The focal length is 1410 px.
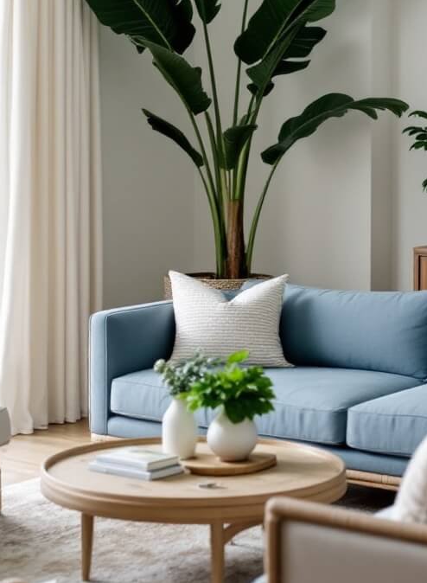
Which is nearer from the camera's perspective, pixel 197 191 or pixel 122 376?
pixel 122 376

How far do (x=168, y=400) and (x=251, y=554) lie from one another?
810 mm

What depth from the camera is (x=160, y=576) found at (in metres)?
4.52

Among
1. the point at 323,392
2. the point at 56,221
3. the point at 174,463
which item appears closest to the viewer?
the point at 174,463

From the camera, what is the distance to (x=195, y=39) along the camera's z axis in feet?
25.3

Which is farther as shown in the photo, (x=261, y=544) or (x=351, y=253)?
(x=351, y=253)

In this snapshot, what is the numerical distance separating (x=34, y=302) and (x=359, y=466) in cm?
229

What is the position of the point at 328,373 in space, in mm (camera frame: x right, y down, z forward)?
(446, 315, 5523)

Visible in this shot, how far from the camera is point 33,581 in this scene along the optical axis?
4.39 m

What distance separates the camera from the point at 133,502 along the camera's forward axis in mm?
4051

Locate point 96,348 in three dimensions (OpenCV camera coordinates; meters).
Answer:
(-0.46, 0.22, 5.61)

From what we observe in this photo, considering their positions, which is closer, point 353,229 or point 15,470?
point 15,470

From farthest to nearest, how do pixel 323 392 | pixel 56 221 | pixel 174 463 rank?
1. pixel 56 221
2. pixel 323 392
3. pixel 174 463

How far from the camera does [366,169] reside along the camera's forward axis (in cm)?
730

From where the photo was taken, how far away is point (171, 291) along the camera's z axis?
628 cm

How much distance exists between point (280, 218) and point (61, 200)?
140cm

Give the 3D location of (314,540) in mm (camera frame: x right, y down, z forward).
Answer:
(206, 509, 2952)

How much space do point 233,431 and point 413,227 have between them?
131 inches

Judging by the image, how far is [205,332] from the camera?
5645 millimetres

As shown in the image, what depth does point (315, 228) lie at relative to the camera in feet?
24.7

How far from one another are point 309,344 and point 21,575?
1.75m

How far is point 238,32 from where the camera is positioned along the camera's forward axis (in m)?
7.61

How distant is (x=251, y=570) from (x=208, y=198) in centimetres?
306
